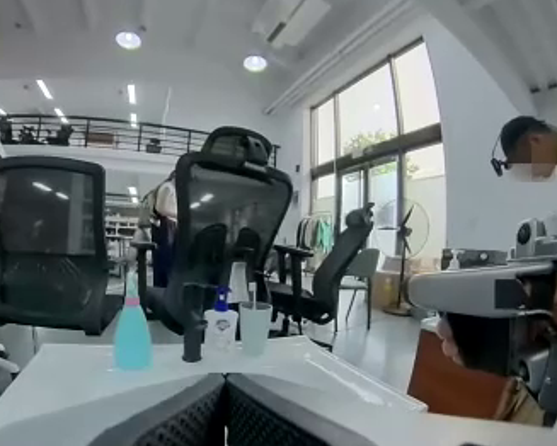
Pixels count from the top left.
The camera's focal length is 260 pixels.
So is pixel x=87, y=150 further from the camera than 7 m, would you say? Answer yes or no. no
Give me the depth of the spray bottle at x=132, y=332. (in metres) 0.43
How far is pixel x=121, y=87 from the spray bottle at x=132, y=332? (in metres) 6.12
What's the depth to pixel x=103, y=123? (in metres) 4.75
depth from camera for pixel x=121, y=87
(in metres) 4.64
